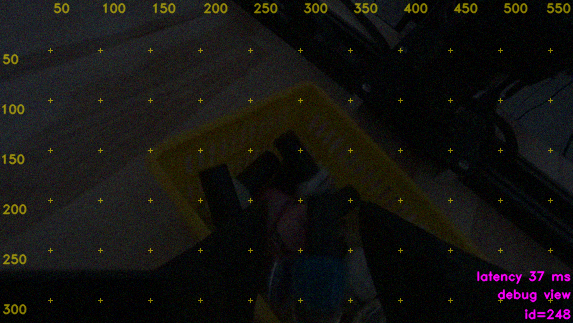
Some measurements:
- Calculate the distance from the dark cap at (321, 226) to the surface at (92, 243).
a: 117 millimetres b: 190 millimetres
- a
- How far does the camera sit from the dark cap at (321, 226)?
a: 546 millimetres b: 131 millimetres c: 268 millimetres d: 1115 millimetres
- b
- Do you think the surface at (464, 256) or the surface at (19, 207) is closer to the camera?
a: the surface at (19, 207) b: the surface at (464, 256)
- b
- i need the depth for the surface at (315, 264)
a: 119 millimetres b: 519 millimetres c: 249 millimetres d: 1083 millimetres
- a
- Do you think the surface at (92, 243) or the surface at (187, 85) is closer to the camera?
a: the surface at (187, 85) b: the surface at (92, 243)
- b
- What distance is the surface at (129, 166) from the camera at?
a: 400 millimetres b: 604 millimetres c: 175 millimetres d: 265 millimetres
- c
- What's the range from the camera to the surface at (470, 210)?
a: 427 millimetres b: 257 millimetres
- b
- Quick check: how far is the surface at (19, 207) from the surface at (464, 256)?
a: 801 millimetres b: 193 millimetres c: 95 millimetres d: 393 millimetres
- b
